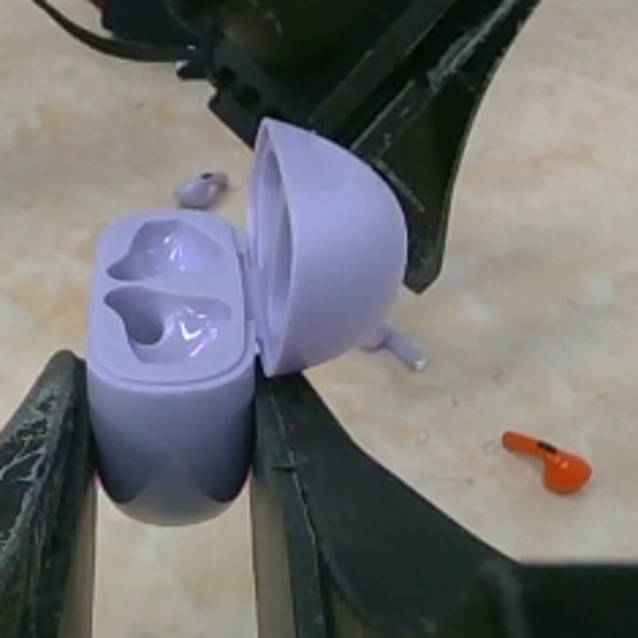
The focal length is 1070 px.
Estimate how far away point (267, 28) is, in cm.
31.0
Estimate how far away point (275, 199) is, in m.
0.135
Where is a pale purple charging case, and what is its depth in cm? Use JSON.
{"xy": [194, 305], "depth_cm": 13.4}
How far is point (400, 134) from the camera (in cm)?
32.5
